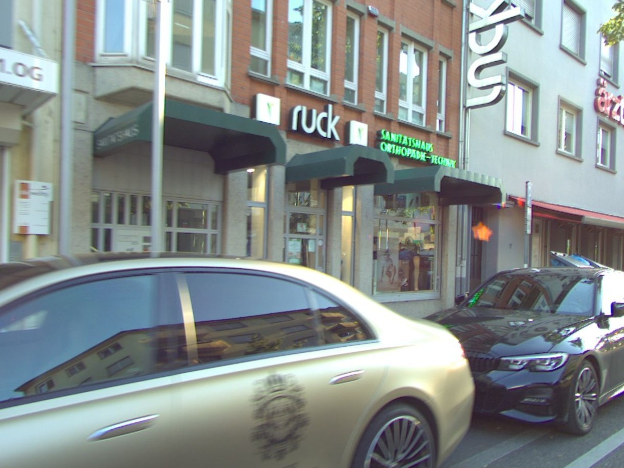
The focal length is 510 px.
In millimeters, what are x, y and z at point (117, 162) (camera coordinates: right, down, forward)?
(-2494, -876, 6325)

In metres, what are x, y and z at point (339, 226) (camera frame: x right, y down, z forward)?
(0.46, -0.12, 9.04)

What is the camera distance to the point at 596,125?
18055 millimetres

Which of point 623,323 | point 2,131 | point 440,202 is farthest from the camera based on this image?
point 440,202

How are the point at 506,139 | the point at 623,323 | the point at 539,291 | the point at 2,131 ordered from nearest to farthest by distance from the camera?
the point at 2,131 → the point at 623,323 → the point at 539,291 → the point at 506,139

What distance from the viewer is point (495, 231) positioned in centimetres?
1332

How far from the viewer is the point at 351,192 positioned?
9.73m

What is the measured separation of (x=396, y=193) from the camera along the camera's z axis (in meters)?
10.5

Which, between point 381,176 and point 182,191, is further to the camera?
point 381,176

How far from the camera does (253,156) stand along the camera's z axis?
6709mm

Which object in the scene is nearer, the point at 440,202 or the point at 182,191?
the point at 182,191

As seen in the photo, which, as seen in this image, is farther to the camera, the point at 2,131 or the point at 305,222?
the point at 305,222

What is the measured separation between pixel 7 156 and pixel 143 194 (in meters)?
1.71

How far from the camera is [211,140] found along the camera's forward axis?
7.30 m

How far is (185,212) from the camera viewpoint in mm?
8420

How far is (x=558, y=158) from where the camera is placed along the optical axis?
15.8 m

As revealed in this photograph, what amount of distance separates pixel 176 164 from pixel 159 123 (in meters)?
2.24

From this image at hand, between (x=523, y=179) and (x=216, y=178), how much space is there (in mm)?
9927

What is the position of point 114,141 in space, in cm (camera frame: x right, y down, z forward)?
(-223, -100, 560)

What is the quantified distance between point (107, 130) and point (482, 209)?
34.0 ft

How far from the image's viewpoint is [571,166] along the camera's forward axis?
54.4 ft

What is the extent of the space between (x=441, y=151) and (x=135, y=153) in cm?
717

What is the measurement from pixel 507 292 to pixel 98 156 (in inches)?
221
